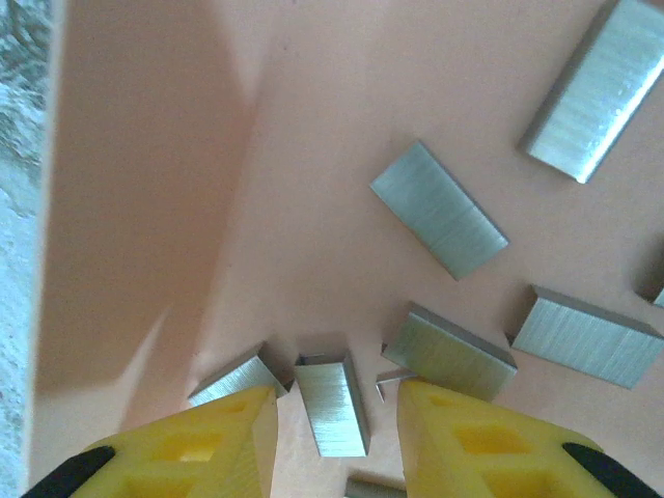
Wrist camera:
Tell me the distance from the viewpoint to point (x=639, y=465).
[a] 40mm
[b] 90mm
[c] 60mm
b

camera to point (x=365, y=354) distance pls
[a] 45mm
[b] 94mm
b

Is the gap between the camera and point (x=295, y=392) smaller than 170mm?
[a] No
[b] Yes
b

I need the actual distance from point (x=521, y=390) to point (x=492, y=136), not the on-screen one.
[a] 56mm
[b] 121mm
a

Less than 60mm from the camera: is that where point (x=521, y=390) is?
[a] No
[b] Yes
a

